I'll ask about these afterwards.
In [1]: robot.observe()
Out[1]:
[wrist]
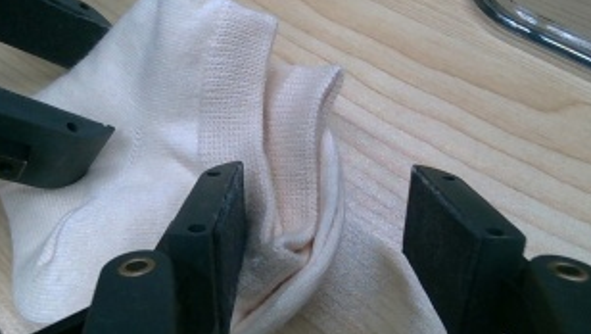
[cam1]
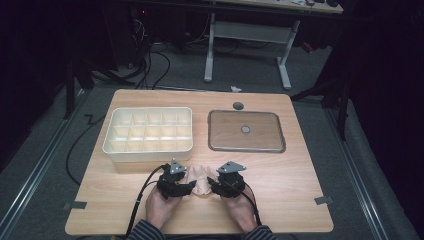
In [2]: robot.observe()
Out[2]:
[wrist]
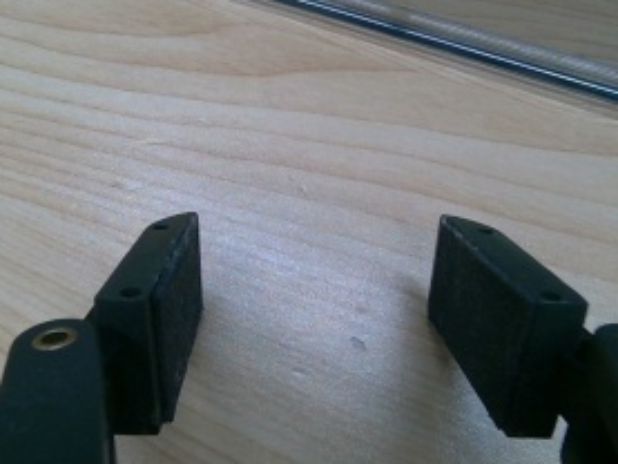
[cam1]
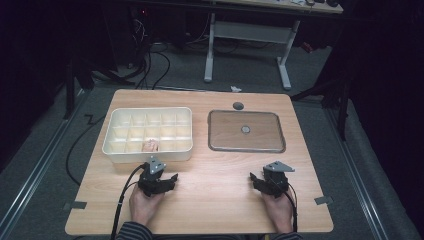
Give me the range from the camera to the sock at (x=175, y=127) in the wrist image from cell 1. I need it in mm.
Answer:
113
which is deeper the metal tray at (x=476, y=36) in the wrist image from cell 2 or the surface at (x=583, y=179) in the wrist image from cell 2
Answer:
metal tray at (x=476, y=36) in the wrist image from cell 2
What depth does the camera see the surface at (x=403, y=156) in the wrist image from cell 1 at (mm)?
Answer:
131
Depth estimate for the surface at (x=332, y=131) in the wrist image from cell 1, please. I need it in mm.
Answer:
137
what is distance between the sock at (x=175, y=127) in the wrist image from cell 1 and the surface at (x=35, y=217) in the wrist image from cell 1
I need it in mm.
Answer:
44
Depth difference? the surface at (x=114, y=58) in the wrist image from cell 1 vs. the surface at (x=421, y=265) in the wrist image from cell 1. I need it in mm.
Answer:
31
